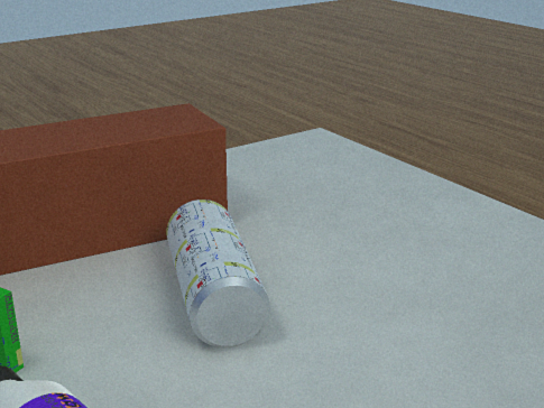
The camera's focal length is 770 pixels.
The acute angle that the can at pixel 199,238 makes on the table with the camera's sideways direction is 76°.
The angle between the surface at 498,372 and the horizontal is 0°.
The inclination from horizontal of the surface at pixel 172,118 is 0°.
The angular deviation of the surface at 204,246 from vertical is 72°.
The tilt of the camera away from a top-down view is 66°.
